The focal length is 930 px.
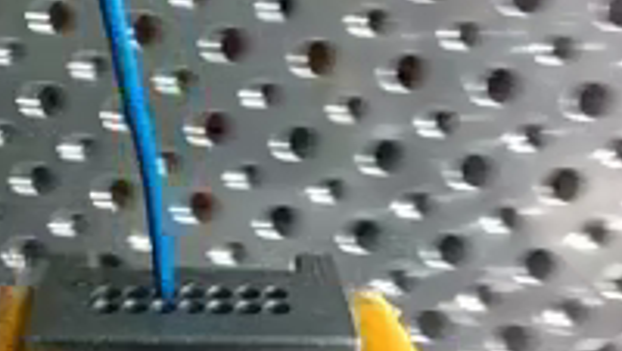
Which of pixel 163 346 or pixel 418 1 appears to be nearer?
pixel 163 346

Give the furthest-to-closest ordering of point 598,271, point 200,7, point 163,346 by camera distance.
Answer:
point 598,271, point 200,7, point 163,346

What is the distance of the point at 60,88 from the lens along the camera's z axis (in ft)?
0.695

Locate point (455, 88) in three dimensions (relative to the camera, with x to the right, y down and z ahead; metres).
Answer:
(0.031, -0.019, 0.214)

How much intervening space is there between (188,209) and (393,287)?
0.053m

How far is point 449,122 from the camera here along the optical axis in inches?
8.59

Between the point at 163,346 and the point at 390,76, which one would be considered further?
the point at 390,76

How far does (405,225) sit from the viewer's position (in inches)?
8.82

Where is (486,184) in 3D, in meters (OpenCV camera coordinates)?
(0.040, 0.002, 0.221)

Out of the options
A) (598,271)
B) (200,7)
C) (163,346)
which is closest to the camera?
(163,346)

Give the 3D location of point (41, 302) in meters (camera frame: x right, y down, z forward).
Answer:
(-0.035, 0.016, 0.117)

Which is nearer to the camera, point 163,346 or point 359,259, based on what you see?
point 163,346

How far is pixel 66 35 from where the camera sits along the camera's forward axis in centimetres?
20.8

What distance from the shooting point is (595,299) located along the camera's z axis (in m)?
0.231

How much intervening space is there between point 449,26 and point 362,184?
1.59 inches

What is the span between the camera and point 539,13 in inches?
8.25

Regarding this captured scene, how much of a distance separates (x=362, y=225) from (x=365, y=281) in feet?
0.046

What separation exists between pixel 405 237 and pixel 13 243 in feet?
0.312

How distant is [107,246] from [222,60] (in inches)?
2.15

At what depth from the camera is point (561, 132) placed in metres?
0.218

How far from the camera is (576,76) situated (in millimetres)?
214

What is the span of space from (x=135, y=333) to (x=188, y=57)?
0.353 feet

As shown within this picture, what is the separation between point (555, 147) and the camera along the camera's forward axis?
219 millimetres
